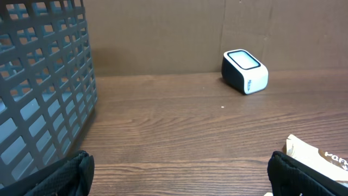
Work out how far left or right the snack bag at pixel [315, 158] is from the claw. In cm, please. 21 cm right
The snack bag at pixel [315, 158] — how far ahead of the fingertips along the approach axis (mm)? approximately 121 mm
